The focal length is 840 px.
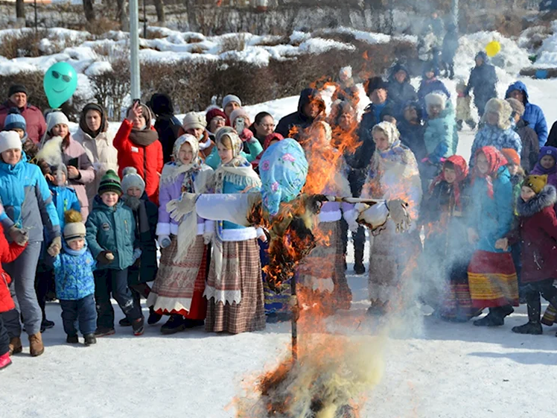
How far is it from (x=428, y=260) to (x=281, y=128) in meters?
1.95

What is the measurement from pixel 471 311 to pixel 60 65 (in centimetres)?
482

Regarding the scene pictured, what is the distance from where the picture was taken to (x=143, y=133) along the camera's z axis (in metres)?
7.89

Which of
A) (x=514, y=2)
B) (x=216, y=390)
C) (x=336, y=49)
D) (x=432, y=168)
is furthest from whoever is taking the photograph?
(x=336, y=49)

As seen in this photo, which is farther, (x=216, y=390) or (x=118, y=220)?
(x=118, y=220)

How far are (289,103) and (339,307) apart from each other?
38.9 feet

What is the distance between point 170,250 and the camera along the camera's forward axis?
275 inches

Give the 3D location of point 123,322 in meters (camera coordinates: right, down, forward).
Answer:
(-1.33, 0.97, 7.15)

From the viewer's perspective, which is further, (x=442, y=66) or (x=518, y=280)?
(x=442, y=66)

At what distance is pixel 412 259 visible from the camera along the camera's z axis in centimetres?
738

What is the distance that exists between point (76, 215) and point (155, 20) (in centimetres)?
3237

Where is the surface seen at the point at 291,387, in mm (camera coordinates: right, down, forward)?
(54, 745, 3477)

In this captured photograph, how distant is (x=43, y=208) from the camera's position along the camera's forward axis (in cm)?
642

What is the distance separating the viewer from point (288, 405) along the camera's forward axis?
3.48 meters

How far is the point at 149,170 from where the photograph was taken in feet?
26.1

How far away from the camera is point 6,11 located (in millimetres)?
39995

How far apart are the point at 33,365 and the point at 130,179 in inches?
69.6

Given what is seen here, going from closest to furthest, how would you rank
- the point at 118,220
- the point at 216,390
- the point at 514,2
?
the point at 216,390 → the point at 118,220 → the point at 514,2

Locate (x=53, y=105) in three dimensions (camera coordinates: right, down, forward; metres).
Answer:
(-2.28, -1.05, 8.52)

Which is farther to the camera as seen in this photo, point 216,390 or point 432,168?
point 432,168

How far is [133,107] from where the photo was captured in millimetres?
7839

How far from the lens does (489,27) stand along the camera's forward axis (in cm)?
1226

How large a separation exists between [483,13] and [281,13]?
20370 millimetres
